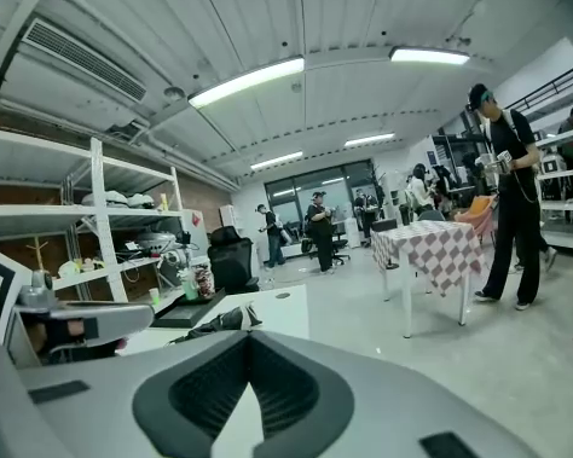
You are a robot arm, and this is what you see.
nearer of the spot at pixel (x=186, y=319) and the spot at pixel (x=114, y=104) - the spot at pixel (x=186, y=319)
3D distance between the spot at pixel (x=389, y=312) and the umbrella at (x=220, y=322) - 180.8 cm
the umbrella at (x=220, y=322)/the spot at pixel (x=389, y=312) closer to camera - the umbrella at (x=220, y=322)
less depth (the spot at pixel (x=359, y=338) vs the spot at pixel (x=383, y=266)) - the spot at pixel (x=359, y=338)
